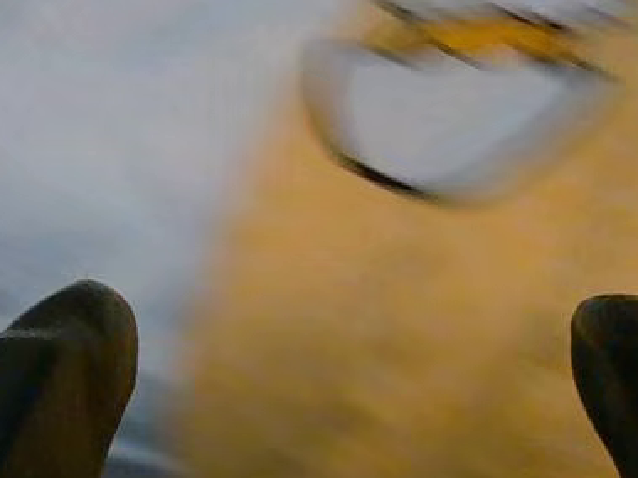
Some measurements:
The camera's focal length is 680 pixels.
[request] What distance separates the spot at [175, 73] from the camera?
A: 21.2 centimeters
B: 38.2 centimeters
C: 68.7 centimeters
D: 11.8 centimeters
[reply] B
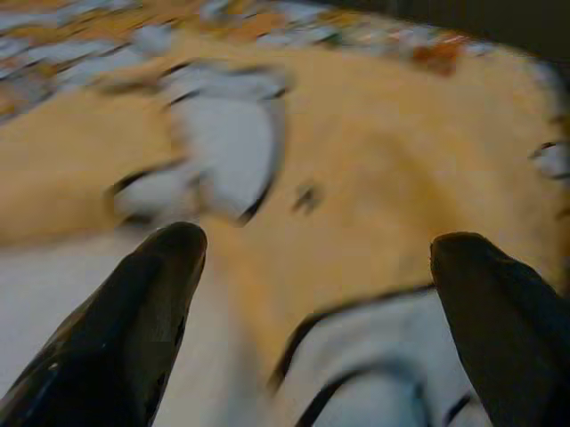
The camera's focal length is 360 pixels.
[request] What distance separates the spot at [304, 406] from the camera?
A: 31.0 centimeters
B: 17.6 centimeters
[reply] B
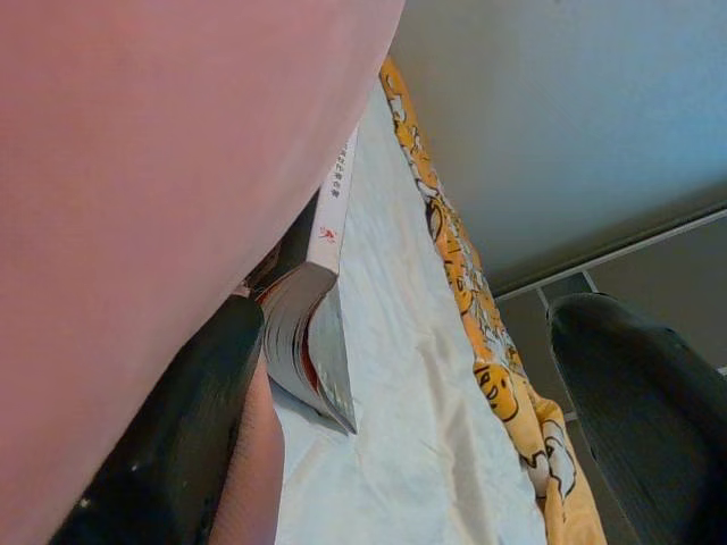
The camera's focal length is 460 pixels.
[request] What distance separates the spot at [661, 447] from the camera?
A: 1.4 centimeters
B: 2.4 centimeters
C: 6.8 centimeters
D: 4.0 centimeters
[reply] C
